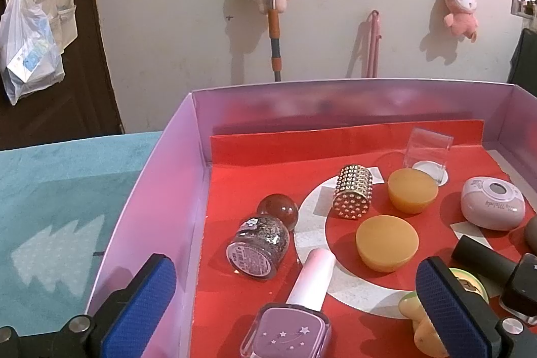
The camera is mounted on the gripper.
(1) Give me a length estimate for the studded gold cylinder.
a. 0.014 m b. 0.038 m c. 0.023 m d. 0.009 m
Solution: b.
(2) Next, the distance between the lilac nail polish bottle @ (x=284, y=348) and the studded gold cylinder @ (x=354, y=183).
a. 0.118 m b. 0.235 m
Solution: a.
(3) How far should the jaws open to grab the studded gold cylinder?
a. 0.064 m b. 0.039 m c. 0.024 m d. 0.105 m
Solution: c.
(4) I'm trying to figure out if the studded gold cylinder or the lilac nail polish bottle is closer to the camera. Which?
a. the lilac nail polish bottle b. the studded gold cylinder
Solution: a.
